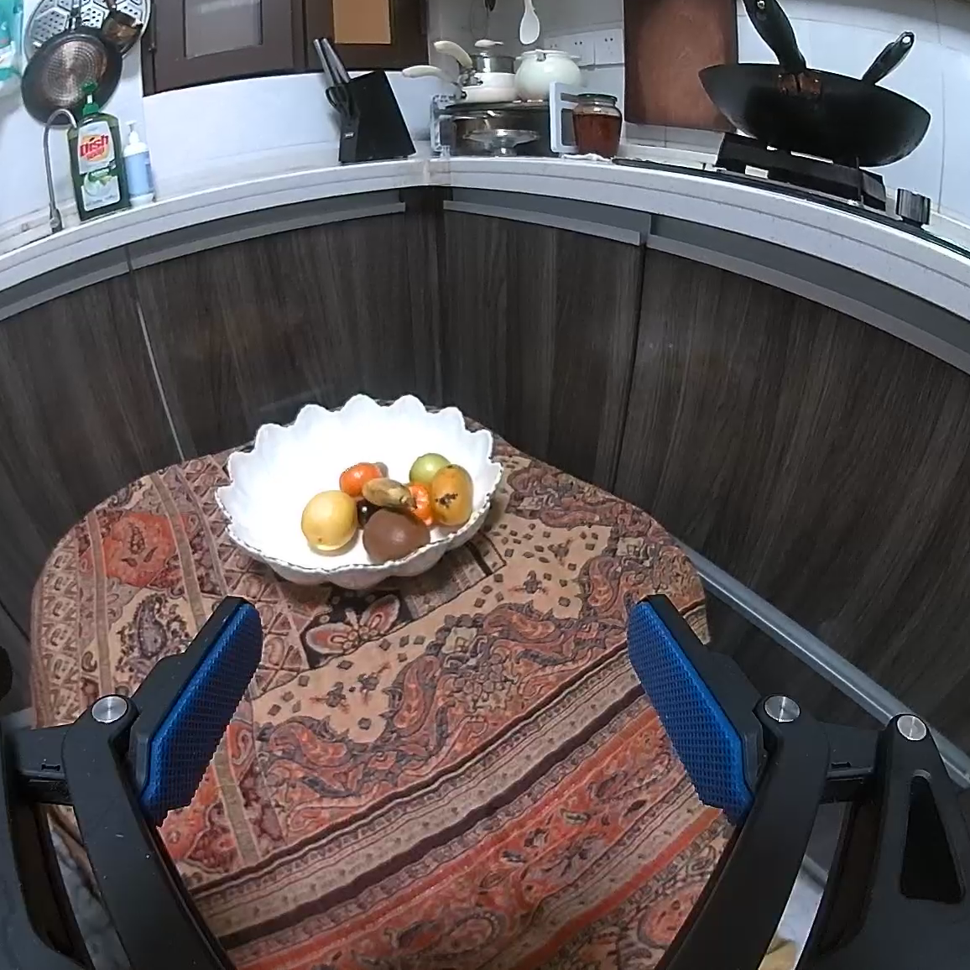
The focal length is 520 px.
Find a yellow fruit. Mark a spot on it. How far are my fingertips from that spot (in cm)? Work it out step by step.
Where the fingertips would meet: pixel (448, 599), depth ≈ 12.9 cm
Yellow fruit: pixel (329, 518), depth ≈ 46.9 cm
Forward = object depth - fingertip depth = 46.9 - 12.9 = 34.0 cm
Right of the fingertips ≈ -10.7 cm
Down from the fingertips ≈ 2.1 cm
Total distance = √(forward² + right² + down²) = √(34.0² + (-10.7)² + 2.1²) = 35.7 cm
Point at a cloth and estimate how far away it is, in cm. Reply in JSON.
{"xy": [436, 759], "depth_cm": 31.9}
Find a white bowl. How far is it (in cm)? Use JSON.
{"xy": [268, 466], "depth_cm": 55.9}
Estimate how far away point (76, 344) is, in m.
0.53
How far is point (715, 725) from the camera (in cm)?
6.7
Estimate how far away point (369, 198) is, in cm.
66.5
